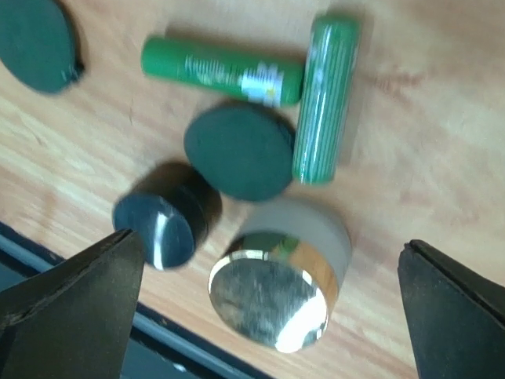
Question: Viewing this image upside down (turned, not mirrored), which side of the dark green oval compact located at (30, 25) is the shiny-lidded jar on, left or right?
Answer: Left

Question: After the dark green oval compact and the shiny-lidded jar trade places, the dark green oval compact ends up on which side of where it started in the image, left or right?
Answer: Right

